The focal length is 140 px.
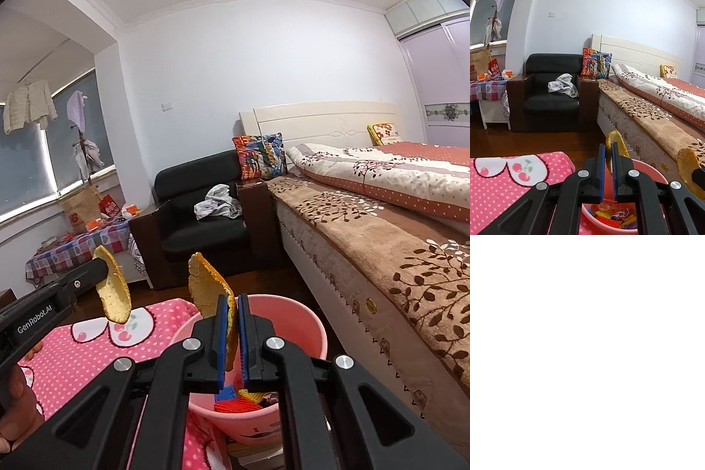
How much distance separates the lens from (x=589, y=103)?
1321 millimetres

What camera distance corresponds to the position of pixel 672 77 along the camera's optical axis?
1.863 meters

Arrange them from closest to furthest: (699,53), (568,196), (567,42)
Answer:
(568,196), (567,42), (699,53)

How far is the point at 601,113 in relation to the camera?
1.300 m

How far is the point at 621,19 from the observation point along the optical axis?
1.639m

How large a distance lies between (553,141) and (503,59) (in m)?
1.461

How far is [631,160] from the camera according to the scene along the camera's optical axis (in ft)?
0.315

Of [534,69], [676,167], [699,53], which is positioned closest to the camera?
[676,167]

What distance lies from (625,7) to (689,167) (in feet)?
7.621

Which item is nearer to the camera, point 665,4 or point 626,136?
point 626,136

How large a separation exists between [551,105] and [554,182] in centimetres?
101.3

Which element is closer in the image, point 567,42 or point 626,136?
point 626,136

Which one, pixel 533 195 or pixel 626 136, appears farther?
pixel 626 136

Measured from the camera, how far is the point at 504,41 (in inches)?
56.78

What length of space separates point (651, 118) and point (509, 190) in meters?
0.718

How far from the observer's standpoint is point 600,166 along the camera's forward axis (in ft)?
0.297

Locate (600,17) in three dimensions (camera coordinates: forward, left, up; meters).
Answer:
(1.589, -0.140, 1.454)

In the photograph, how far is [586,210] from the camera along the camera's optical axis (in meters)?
0.213

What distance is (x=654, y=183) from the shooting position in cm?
6.6

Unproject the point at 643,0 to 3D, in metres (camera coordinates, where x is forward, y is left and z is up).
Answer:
(1.508, -0.868, 2.007)

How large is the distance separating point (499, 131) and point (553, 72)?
95.7cm

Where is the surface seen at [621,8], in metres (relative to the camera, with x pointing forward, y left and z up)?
(1.553, -0.450, 1.691)

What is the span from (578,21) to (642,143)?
1797 millimetres
